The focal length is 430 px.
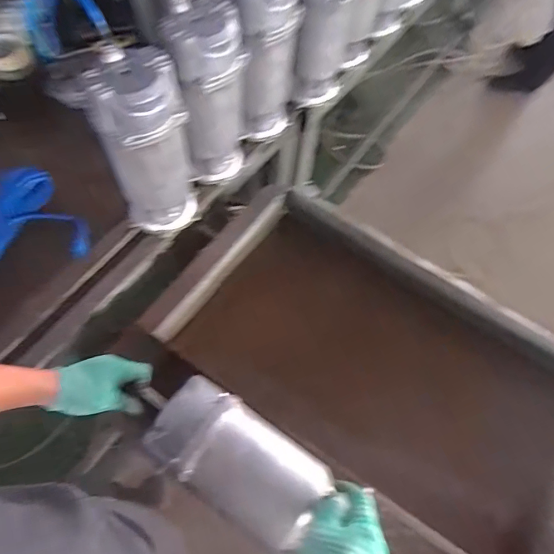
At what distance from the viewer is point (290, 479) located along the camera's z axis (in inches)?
20.70

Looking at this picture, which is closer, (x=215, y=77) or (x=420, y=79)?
(x=215, y=77)

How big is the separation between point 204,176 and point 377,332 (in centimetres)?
63.8

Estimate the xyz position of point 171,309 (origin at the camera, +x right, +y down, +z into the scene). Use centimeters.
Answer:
(-19.4, 6.1, 77.2)

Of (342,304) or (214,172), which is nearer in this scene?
(214,172)

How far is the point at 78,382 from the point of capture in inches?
23.31

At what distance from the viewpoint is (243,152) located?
3.126 ft

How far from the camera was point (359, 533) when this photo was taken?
422mm

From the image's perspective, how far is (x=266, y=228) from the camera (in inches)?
36.98

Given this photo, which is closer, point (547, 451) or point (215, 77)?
point (215, 77)

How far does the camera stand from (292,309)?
1157mm

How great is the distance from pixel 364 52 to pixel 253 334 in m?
0.80

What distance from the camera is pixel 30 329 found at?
2.476ft

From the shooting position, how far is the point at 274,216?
0.95 meters

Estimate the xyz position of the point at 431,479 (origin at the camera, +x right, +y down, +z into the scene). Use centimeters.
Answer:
(44.7, 58.8, 121.4)

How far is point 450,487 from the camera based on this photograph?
1191 mm

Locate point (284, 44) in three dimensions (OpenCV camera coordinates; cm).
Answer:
(1.2, -42.2, 81.9)

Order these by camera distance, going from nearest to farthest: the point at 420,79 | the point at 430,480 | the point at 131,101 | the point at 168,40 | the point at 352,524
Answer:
1. the point at 352,524
2. the point at 131,101
3. the point at 168,40
4. the point at 430,480
5. the point at 420,79

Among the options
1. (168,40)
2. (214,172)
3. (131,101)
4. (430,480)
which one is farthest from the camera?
(430,480)

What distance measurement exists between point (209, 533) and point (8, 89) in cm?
134.0

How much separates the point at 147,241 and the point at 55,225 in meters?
0.20

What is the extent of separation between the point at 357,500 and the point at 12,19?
1.28m

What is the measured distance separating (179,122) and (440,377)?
0.96 metres
